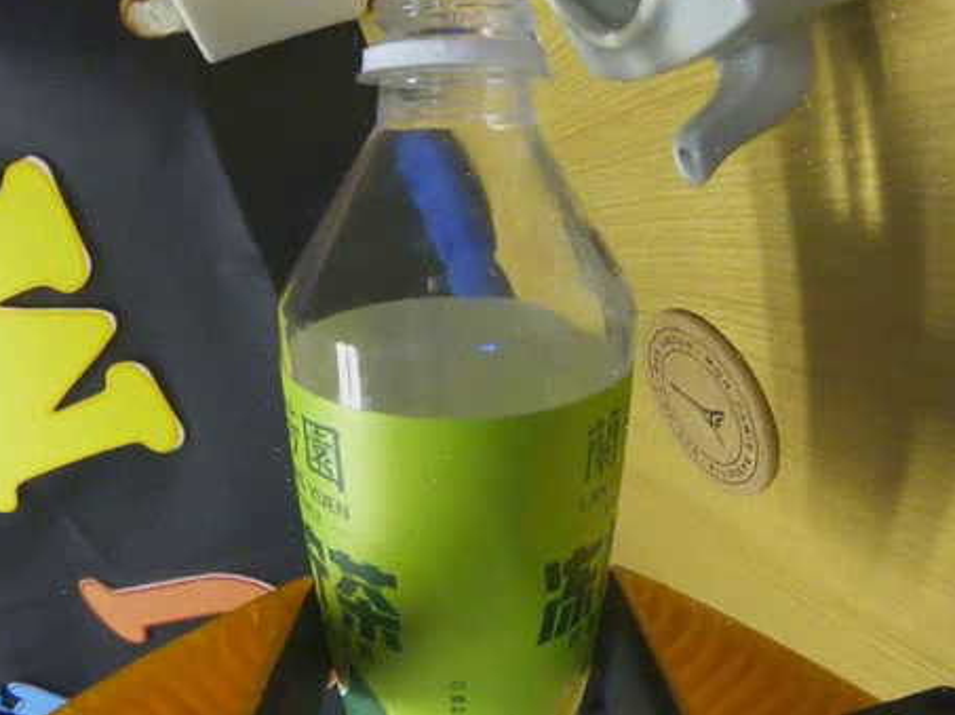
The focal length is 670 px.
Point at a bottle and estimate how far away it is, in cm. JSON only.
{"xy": [458, 300], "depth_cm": 9.1}
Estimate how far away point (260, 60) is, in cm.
55.3
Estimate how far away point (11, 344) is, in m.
0.538
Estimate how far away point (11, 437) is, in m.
0.549
